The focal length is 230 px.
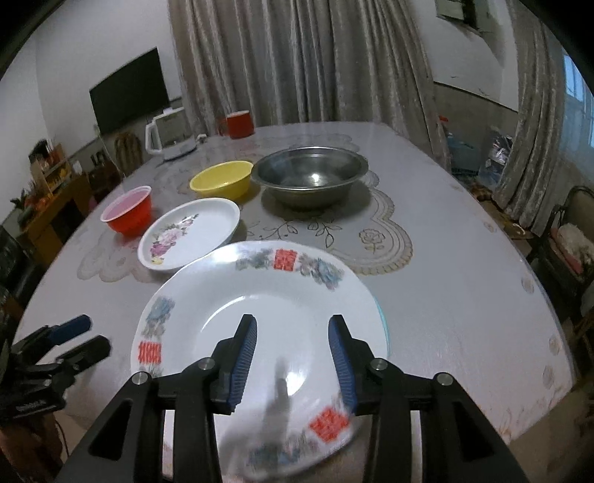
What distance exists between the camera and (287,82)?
55.68 inches

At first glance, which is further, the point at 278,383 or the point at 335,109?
the point at 335,109

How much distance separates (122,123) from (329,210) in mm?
2622

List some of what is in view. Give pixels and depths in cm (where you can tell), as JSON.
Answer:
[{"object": "steel bowl", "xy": [309, 178], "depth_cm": 37.0}, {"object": "large white plate", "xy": [260, 319]}, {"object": "lace mat", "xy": [371, 237]}]

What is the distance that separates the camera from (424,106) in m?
1.192

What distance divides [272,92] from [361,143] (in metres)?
1.419

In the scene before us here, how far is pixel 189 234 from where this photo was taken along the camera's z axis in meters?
0.310

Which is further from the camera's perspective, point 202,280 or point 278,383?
point 202,280

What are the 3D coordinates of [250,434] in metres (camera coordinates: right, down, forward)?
(-0.029, 0.119, 0.121)

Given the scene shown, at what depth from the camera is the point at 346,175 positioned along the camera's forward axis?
0.332m

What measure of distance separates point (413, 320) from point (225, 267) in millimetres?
185

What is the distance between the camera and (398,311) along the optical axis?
7.76 inches

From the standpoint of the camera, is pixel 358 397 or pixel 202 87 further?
pixel 202 87

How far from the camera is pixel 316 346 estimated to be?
0.550 feet

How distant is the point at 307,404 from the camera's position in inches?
5.17

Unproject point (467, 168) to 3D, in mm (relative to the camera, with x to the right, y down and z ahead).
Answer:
(1728, -905, 1628)

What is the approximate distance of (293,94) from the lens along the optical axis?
4.936ft

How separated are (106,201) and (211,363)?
0.749 meters
